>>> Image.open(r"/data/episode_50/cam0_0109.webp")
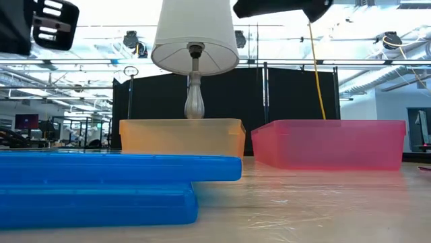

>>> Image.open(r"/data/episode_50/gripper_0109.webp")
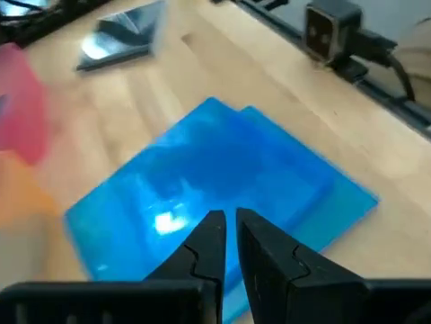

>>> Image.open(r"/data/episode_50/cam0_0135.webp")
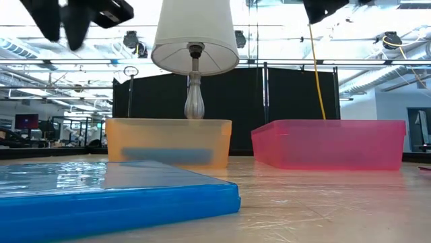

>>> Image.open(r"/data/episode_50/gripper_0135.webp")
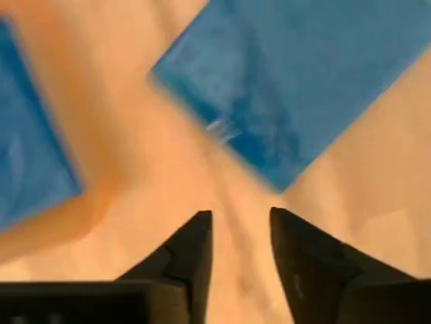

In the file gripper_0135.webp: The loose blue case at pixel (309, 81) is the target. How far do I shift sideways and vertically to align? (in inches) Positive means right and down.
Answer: [2.3, -1.6]
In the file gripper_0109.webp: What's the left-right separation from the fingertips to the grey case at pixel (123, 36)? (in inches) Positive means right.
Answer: -5.0
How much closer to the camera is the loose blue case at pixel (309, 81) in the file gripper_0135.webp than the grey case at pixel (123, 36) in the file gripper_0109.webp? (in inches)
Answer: 9.1
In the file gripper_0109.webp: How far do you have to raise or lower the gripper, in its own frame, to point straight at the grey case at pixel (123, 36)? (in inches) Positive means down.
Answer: -3.5
